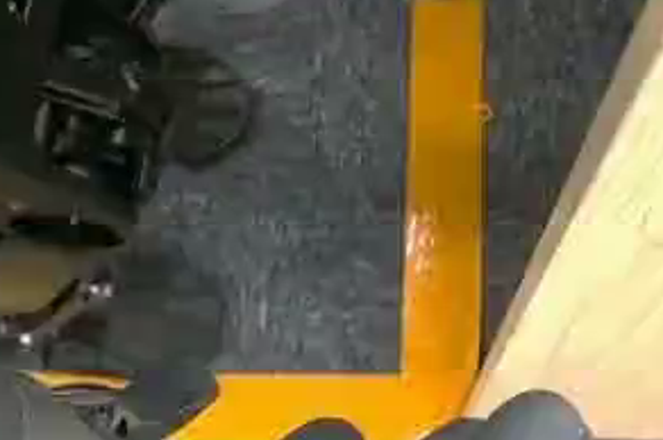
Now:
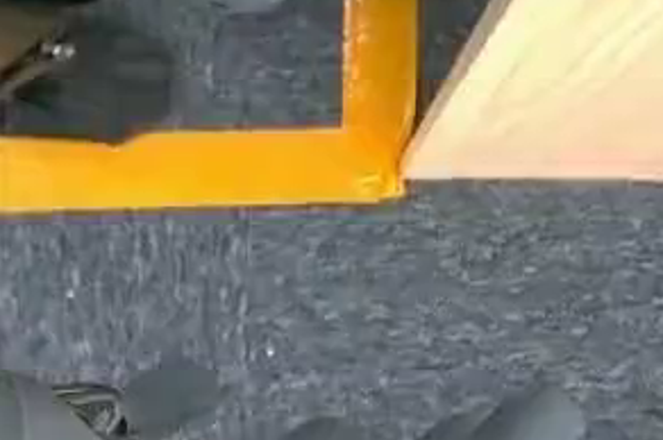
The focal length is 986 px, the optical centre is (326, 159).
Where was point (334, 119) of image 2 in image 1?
[393, 365]
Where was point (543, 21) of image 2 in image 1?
[592, 278]
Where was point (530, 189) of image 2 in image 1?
out of view
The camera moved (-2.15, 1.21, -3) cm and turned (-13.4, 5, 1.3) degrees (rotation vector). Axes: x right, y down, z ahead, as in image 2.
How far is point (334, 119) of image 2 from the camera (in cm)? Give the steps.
Same point in image 1: (393, 365)
Lens distortion: small
With the camera's turn undone = (393, 365) rotated by (13.4, -5, -1.3) degrees = (308, 131)
Disparity in x = 308 - 334 = -26 px
Pixels from centre = 308 - 326 = -18 px
Depth = (focal length · move right - pixels from centre · move ahead) / disparity = (986 · (-2.15) - (-18) · (-3)) / (-26) = (-2119.9 - 54) / (-26) = -2173.9 / (-26) = 83.6 cm
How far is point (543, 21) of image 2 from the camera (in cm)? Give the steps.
Same point in image 1: (592, 278)
Lens distortion: small
With the camera's turn undone = (592, 278) rotated by (13.4, -5, -1.3) degrees = (501, 41)
Disparity in x = 501 - 543 = -42 px
Pixels from centre = 501 - 326 = 175 px
Depth = (focal length · move right - pixels from centre · move ahead) / disparity = (986 · (-2.15) - 175 · (-3)) / (-42) = (-2119.9 - (-525)) / (-42) = -1594.9 / (-42) = 38.0 cm
